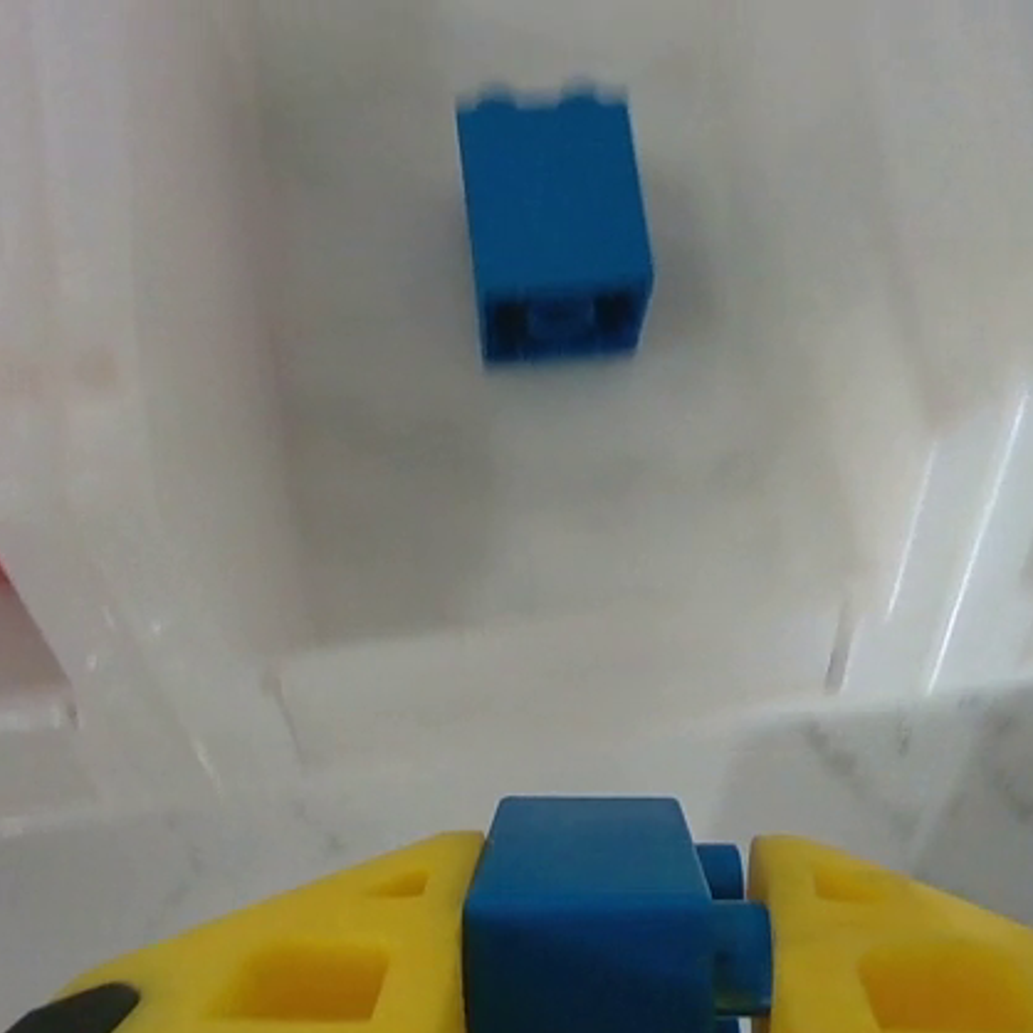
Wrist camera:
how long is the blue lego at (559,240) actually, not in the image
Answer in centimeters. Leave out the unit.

4.6

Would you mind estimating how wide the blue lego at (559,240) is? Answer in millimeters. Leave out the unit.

31

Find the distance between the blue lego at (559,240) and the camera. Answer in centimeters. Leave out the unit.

17.0

